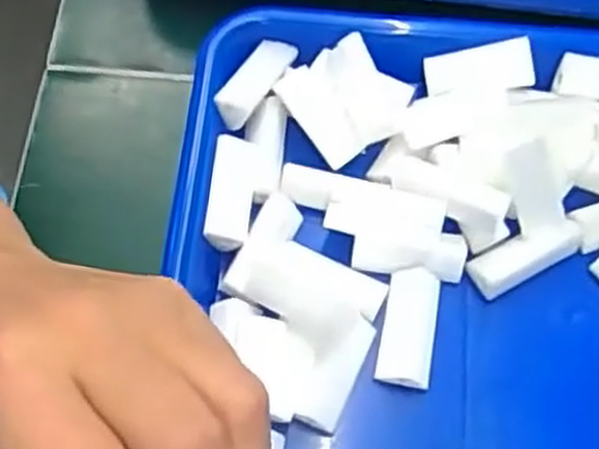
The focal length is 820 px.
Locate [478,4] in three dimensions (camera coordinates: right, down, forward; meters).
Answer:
(0.080, -0.099, 0.375)

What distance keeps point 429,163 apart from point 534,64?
70 millimetres

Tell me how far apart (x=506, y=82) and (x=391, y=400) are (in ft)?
0.477

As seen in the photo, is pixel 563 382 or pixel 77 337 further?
pixel 563 382

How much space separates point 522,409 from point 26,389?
0.675ft

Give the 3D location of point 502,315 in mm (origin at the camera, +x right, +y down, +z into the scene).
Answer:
(82, 37, 339)

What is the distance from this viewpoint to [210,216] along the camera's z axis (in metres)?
0.330

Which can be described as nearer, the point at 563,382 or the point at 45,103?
the point at 563,382

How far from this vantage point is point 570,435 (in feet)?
1.060

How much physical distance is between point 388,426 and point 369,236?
7.5cm

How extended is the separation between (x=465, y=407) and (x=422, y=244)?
65 millimetres

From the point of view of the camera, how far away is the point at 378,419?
1.059ft

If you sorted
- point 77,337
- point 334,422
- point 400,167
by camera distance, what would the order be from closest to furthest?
1. point 77,337
2. point 334,422
3. point 400,167

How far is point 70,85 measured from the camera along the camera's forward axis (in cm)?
38.1

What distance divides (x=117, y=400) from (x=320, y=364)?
133mm

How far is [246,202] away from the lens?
343 millimetres

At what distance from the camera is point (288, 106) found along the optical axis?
1.206ft

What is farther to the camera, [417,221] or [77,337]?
[417,221]

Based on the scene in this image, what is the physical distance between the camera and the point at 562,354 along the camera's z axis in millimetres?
335

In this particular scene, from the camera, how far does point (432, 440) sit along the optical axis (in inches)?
12.60

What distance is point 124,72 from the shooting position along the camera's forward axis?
38.5 centimetres

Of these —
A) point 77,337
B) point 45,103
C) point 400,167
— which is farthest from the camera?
point 45,103

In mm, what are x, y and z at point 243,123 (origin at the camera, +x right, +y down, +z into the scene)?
(-24, -43, 349)
